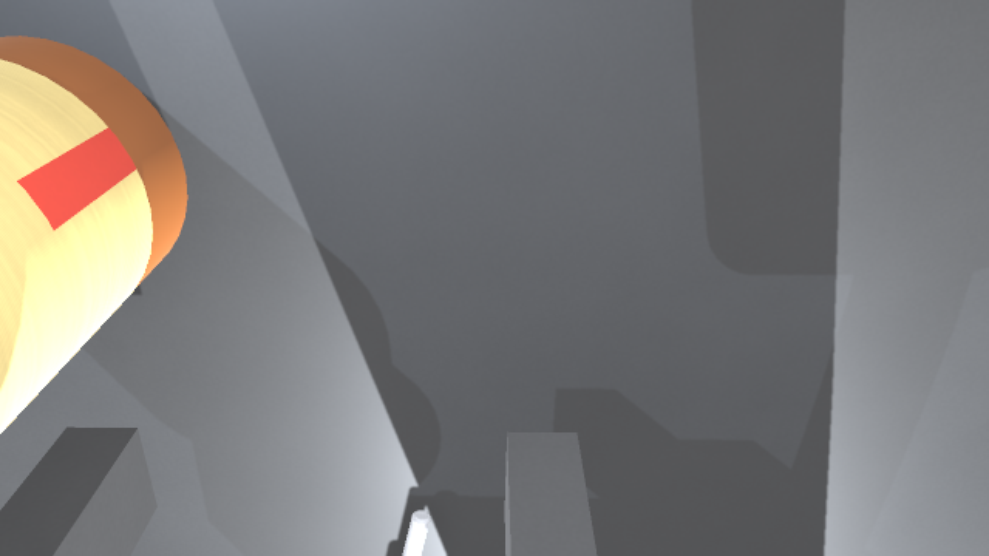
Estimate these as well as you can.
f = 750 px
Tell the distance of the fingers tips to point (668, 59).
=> 8.7 cm
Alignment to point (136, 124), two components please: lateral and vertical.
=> 2.8 cm to the left and 5.4 cm up
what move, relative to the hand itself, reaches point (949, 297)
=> 11.3 cm to the right, 1.9 cm up and 2.4 cm forward
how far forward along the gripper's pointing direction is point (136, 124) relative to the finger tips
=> 1.8 cm
